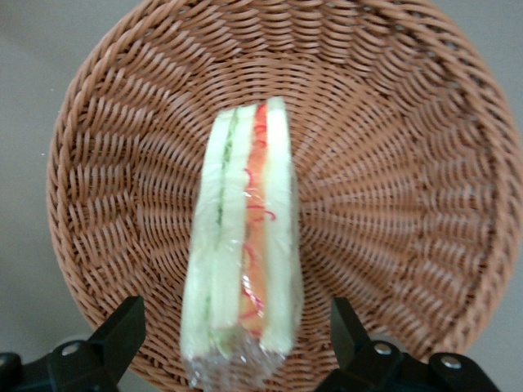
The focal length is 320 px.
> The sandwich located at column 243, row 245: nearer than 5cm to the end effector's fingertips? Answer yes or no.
Yes.
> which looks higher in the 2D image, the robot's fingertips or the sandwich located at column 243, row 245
The sandwich located at column 243, row 245.
